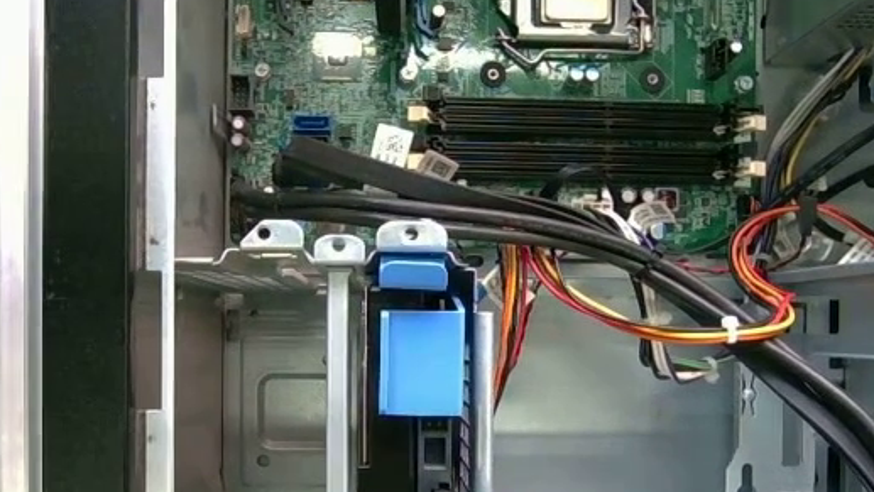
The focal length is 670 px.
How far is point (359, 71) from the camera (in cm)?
30.3
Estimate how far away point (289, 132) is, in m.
0.302
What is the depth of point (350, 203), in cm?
24.0
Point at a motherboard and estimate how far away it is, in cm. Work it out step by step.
Pixel: (496, 54)
Edge pixels: (230, 86), (756, 86)
Apparent size = 756 − 230 = 526 px
True size ≈ 24.2 cm
Distance from the camera = focal length × true size ÷ apparent size = 670 × 24.2 ÷ 526 = 30.8 cm
